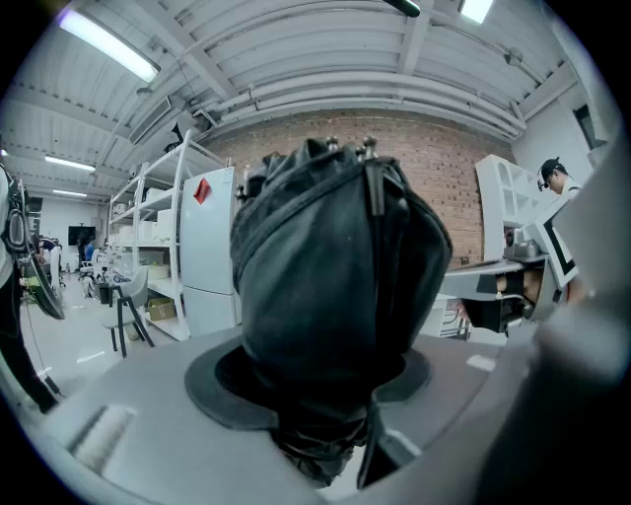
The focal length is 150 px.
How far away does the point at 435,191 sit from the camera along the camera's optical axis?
3.919ft

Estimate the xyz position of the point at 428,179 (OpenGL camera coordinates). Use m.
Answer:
(1.156, 0.719, -1.202)

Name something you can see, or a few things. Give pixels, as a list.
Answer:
- umbrella (335, 287)

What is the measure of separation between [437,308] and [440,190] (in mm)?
1179

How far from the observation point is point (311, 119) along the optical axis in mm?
1381

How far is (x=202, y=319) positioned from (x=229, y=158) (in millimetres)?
1719

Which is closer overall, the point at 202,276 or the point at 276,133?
the point at 202,276

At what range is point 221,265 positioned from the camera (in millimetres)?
872

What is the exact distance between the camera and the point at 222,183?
2.797 feet

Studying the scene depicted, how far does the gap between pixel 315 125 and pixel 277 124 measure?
1.574ft

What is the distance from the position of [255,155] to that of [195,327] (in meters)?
1.842

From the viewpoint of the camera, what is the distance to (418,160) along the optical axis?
121.1 centimetres

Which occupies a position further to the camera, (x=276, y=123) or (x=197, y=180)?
(x=276, y=123)

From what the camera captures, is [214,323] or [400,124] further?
[400,124]

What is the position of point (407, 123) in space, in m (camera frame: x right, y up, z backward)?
(1.057, 1.428, -1.208)

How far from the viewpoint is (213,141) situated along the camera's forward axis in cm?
160.4

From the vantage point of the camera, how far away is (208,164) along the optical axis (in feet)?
4.033

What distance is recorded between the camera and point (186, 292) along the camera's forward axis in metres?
0.934
